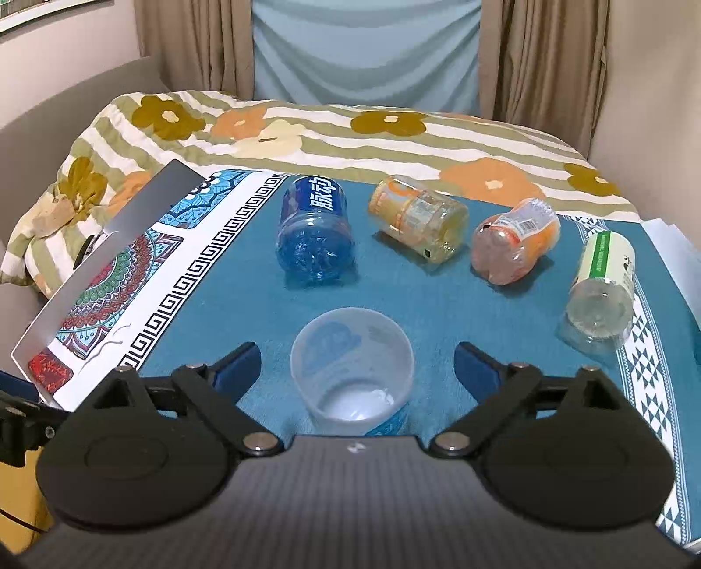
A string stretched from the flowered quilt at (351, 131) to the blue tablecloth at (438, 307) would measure 34.5 in.
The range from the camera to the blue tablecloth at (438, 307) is 10.2 in.
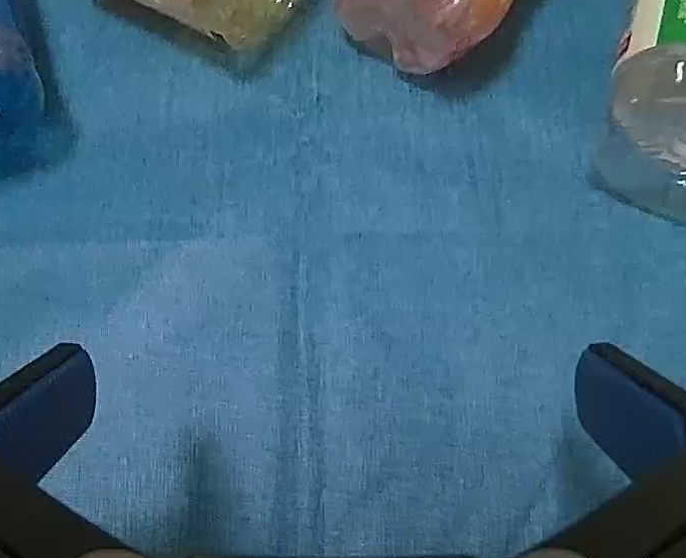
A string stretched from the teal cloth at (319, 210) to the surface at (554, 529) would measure 4.8 in.
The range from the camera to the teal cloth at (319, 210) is 9.4 in.
